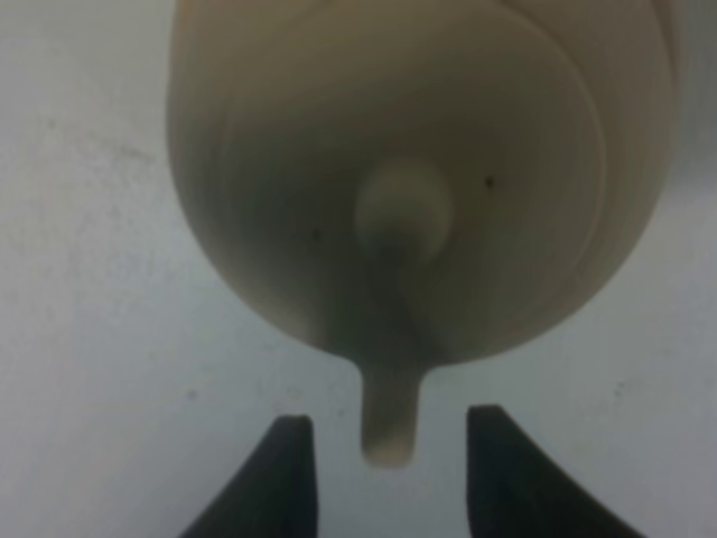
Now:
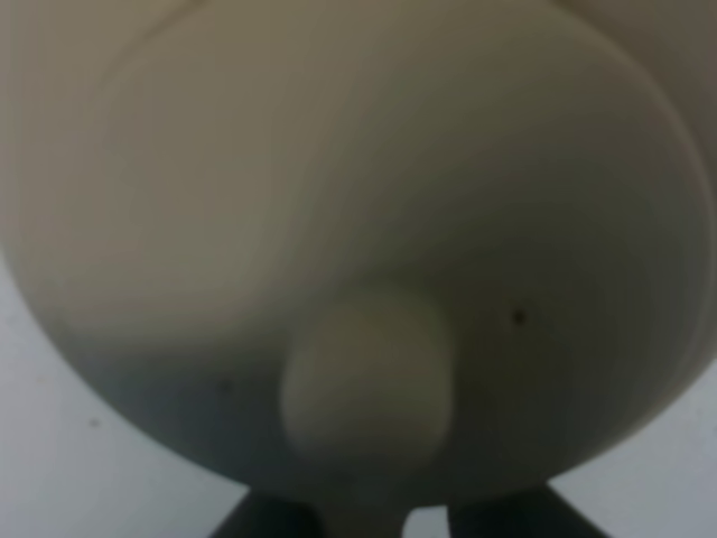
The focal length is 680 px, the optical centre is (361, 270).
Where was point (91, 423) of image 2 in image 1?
[198, 393]
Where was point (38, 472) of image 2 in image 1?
[152, 442]
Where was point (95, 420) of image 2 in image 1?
[202, 391]
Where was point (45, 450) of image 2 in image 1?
[160, 420]
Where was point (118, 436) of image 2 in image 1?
[219, 405]
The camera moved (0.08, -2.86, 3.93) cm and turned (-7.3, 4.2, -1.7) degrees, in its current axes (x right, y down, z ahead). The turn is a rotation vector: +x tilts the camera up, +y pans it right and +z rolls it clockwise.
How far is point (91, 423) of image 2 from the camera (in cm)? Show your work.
In image 1: (198, 393)
Lens distortion: small
Without the rotation = (198, 393) rotated by (7.3, -4.2, 1.7) degrees = (145, 301)
Shift in y = 301 - 423 = -122 px
Pixels from centre = 301 - 270 = 31 px
Depth = (focal length * move down - pixels from centre * move ahead) / shift = (680 * (-2.86) - 31 * 3.93) / (-122) = (-1944.8 - 121.83) / (-122) = -2066.63 / (-122) = 16.9 cm
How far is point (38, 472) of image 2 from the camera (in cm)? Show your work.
In image 1: (152, 442)
Lens distortion: small
Without the rotation = (152, 442) rotated by (7.3, -4.2, 1.7) degrees = (98, 348)
Shift in y = 348 - 472 = -124 px
Pixels from centre = 348 - 270 = 78 px
Depth = (focal length * move down - pixels from centre * move ahead) / shift = (680 * (-2.86) - 78 * 3.93) / (-124) = (-1944.8 - 306.54) / (-124) = -2251.34 / (-124) = 18.2 cm
